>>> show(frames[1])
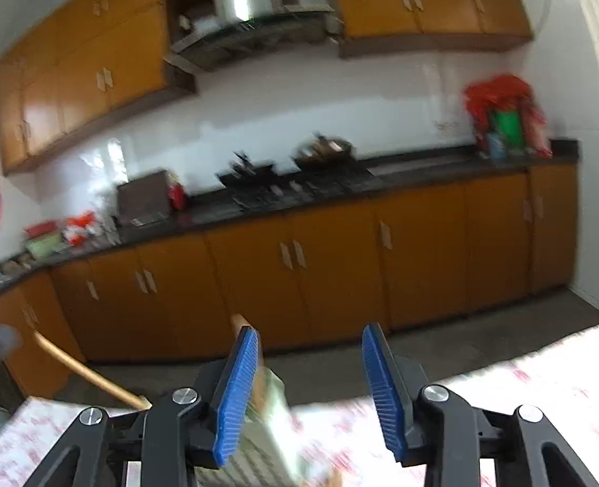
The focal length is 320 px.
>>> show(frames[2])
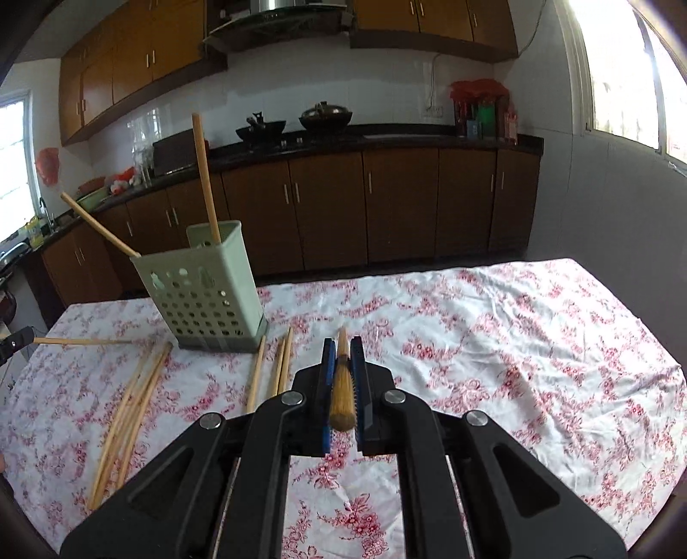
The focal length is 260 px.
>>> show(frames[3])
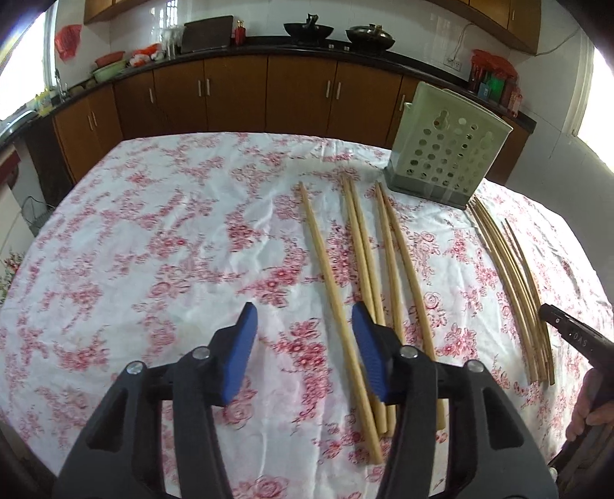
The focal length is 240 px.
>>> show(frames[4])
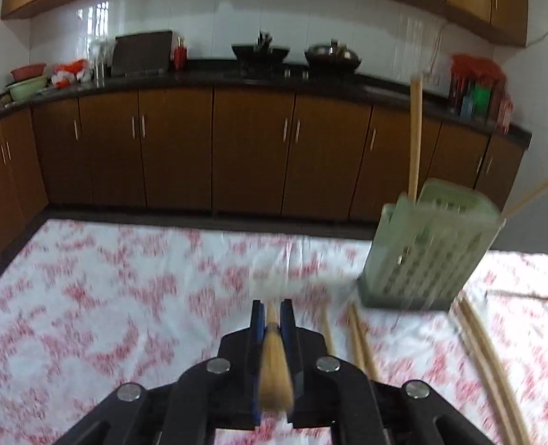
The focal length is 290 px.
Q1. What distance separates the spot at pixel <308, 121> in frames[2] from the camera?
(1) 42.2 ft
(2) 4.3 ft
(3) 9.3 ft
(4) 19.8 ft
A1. (2) 4.3 ft

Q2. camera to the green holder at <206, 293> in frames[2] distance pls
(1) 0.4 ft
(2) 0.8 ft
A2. (2) 0.8 ft

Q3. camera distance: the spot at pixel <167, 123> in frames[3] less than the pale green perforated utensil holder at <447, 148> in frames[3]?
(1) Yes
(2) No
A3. (2) No

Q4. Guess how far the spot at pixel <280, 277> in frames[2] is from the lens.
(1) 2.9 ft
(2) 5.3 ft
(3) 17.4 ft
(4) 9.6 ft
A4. (2) 5.3 ft

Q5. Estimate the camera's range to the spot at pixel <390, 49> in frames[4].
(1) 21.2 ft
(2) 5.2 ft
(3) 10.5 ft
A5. (2) 5.2 ft

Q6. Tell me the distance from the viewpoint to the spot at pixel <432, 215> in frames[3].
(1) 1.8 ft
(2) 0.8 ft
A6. (2) 0.8 ft

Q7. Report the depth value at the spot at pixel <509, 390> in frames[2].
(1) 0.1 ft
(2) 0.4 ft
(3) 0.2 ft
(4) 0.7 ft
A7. (4) 0.7 ft

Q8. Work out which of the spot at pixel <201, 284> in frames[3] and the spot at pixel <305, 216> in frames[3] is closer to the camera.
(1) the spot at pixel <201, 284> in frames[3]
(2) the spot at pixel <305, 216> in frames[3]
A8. (1) the spot at pixel <201, 284> in frames[3]

